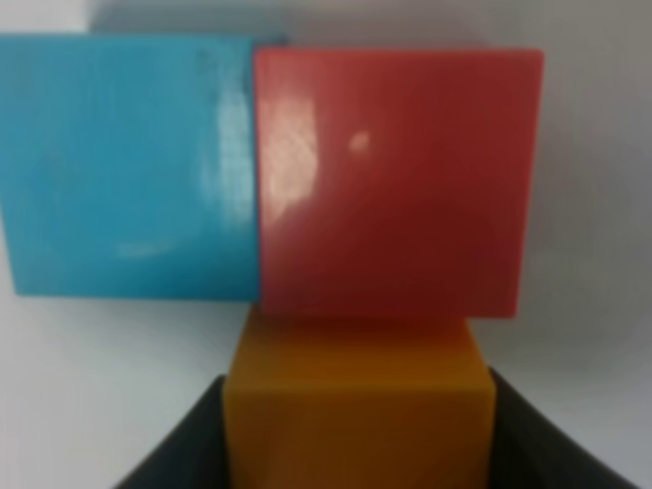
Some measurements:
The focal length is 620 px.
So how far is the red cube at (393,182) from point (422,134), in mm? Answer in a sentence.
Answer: It's about 9 millimetres.
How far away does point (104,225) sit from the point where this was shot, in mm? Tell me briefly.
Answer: Around 111 millimetres.
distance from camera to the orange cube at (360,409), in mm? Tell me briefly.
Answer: Roughly 110 millimetres.
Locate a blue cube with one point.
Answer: (121,164)
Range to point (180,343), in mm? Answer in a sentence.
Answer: That's 159 millimetres.
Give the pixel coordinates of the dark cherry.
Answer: This image doesn't seem to have a dark cherry in it.
